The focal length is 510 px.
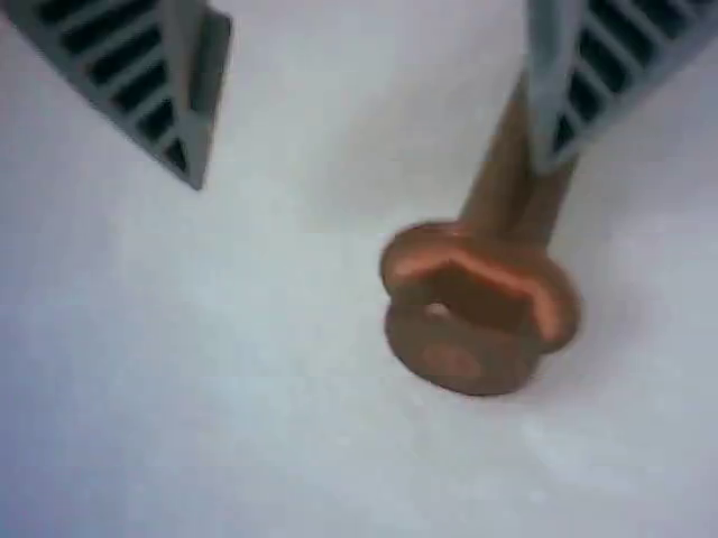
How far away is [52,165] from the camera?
0.375ft

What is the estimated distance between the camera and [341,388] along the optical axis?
6.50 inches

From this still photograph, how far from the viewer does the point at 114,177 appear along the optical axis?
11.9 centimetres

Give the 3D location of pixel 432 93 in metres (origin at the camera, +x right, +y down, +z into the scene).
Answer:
(0.021, -0.041, 0.125)

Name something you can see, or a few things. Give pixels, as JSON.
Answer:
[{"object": "copper flanged bolt", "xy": [481, 315]}]

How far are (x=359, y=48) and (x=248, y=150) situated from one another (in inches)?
1.37

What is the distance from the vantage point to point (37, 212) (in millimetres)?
118

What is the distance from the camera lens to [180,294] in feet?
0.446

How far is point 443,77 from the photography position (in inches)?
4.86

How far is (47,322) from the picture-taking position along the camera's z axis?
0.132 metres

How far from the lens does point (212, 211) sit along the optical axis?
0.128m

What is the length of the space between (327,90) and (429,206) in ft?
0.138

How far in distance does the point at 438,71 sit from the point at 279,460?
0.428ft

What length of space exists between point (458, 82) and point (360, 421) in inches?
4.42

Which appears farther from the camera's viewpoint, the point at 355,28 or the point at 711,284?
the point at 711,284

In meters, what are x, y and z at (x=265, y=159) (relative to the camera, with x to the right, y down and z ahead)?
(-0.020, -0.025, 0.125)

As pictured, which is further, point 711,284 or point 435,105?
point 711,284
